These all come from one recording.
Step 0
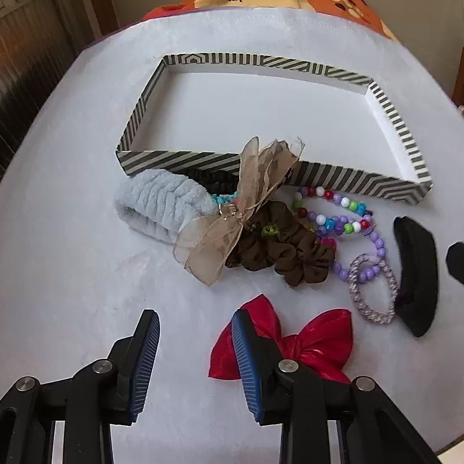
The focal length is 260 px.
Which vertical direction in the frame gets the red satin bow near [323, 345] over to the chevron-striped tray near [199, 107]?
up
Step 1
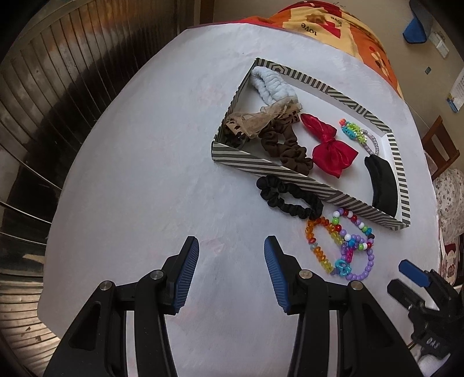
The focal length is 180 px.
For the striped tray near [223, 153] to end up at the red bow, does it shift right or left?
right
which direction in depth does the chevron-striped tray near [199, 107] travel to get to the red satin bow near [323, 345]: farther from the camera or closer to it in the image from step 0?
closer
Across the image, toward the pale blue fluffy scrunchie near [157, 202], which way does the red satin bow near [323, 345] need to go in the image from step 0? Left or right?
left
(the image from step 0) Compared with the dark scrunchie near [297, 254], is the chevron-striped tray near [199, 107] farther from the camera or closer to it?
farther
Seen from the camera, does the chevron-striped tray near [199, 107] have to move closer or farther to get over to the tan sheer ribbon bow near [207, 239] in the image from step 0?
closer
